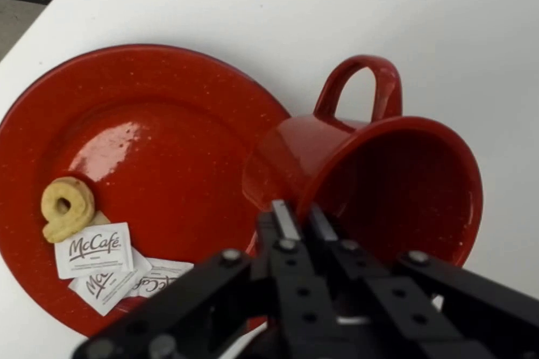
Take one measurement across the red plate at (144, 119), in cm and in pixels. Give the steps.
True size ≈ 18.2 cm
Edges: (75, 58), (187, 261)
Size in pixels = √((187 − 75)² + (261 − 58)²) = 232 px
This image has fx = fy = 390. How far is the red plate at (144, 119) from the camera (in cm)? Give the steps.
Depth = focal length × true size / size in pixels = 390 × 18.2 / 232 = 30.6 cm
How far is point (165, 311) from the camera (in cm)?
9.5
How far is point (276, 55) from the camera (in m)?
0.288
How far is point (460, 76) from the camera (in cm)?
28.9
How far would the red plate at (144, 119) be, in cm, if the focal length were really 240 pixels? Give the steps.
Depth = focal length × true size / size in pixels = 240 × 18.2 / 232 = 18.8 cm
